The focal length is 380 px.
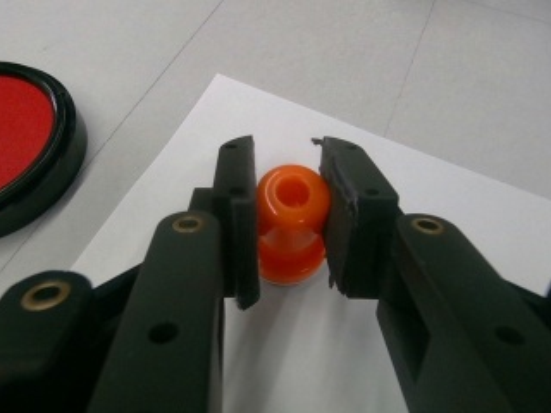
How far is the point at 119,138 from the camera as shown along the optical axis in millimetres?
134

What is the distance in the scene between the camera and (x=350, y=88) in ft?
0.497

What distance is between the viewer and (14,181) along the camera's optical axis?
0.108 m

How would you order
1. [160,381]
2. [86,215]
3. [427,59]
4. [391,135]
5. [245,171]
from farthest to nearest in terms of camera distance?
1. [427,59]
2. [391,135]
3. [86,215]
4. [245,171]
5. [160,381]

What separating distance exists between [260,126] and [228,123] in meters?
0.012

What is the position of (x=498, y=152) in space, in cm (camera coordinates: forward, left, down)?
(14.0, -8.2, -2.0)

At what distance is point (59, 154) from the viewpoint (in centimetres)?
11.6

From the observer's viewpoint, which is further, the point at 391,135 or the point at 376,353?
the point at 391,135

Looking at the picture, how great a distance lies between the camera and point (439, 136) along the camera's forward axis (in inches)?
5.58

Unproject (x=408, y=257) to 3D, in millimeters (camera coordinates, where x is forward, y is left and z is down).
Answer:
(67, -24, 9)

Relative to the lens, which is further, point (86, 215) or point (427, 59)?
point (427, 59)

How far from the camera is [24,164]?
11.3 cm

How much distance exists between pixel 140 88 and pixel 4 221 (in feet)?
0.227

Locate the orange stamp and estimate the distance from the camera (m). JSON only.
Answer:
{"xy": [291, 226], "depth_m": 0.093}

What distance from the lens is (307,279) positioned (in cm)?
10.7

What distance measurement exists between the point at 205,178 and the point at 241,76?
5.1 centimetres

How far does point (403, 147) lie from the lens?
0.138 metres

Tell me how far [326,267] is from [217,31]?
0.384 ft
